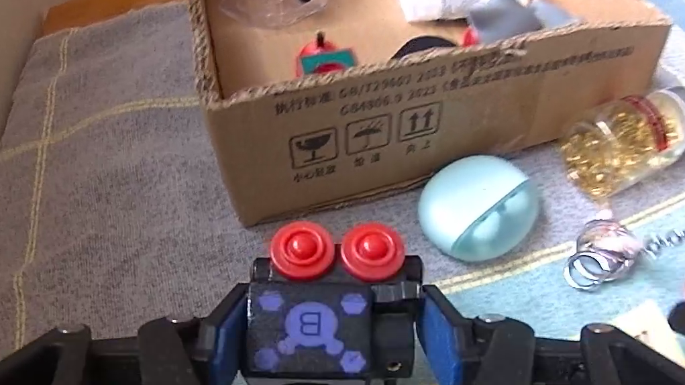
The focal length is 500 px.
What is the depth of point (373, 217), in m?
0.241
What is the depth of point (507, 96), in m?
0.226
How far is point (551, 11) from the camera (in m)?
0.271
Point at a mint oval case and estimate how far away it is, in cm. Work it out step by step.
Pixel: (478, 216)
Endpoints: (437, 171), (519, 245)
Apparent size = √((519 - 437)² + (245 - 171)²) = 110 px
True size ≈ 5.2 cm
Distance from the camera = focal length · true size / apparent size = 500 · 5.2 / 110 = 23.6 cm
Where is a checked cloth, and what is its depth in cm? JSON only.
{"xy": [88, 196], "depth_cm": 25.1}
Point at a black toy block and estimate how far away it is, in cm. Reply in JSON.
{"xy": [306, 330], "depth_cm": 12.7}
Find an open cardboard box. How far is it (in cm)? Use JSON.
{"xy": [411, 129], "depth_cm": 22.2}
